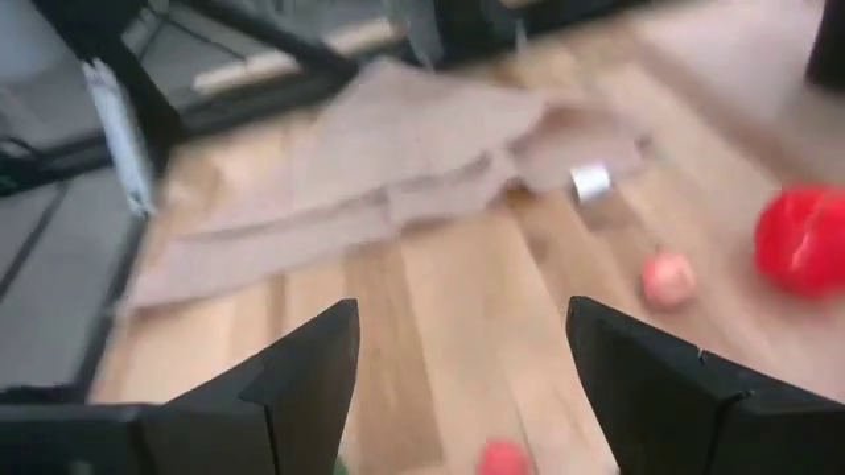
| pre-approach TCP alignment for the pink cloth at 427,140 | 0.8 centimeters to the left and 0.2 centimeters up. |
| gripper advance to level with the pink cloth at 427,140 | 30.1 centimeters. |
